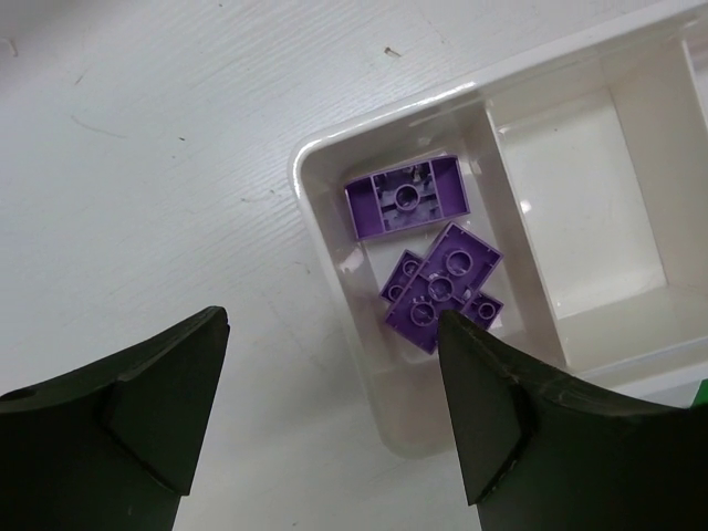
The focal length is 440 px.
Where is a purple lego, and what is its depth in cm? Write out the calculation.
Pixel: (418, 194)
Opposite edges: (351, 210), (461, 183)
Size in pixels = √((461 - 351)² + (210 - 183)²) = 113 px
Actual size ≈ 6.0 cm
Distance = focal length × actual size / size in pixels = 440 × 6.0 / 113 = 23.4 cm
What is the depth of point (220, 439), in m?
0.286
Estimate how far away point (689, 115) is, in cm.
19.2
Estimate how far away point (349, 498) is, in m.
0.283
